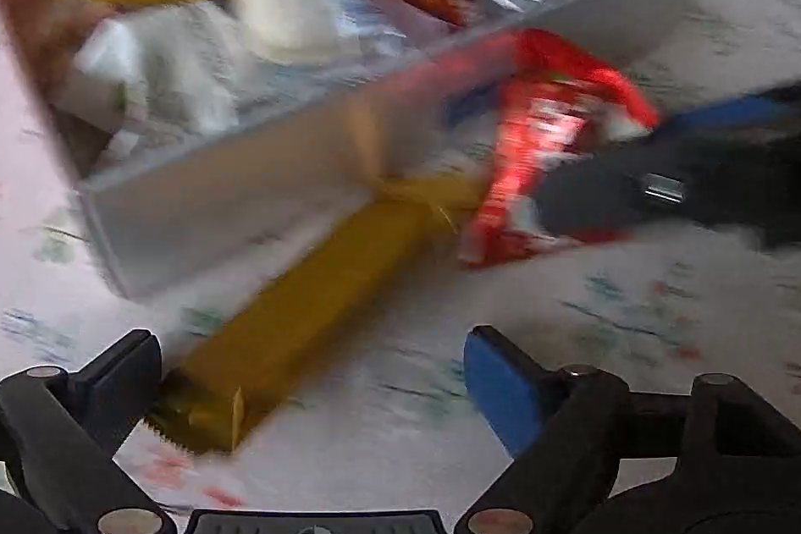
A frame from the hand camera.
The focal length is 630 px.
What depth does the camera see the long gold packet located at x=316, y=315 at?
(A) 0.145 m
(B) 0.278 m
(A) 0.145 m
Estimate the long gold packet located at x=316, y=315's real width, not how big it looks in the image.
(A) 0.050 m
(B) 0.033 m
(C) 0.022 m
(C) 0.022 m
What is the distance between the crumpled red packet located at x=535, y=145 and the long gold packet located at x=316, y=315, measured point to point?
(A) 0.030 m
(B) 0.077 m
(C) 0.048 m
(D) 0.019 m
(B) 0.077 m
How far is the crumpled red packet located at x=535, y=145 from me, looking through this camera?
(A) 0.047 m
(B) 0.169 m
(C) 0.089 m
(B) 0.169 m
